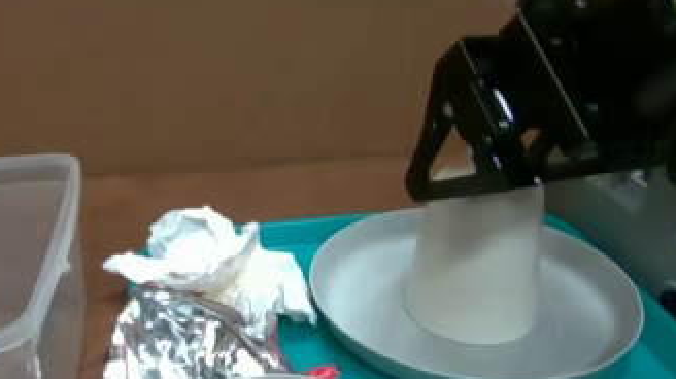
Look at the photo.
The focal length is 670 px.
### Less than 70cm from the camera: is that where the spot at pixel 532,91 is? Yes or no?
yes

### Less than 14cm from the camera: is that where the spot at pixel 13,357 is? Yes or no?
no

### Less than 150cm from the camera: is that where the spot at pixel 132,104 is? Yes or no?
yes

### Less than 50cm from the camera: is that where the spot at pixel 66,297 is? Yes or no?
yes

### Less than 95cm from the camera: is that where the spot at pixel 407,266 is? Yes or no?
yes

### Less than 90cm from the camera: is that where the spot at pixel 250,15 is? Yes or no?
yes

### Let me know the depth of the spot at pixel 625,285.
41.6cm

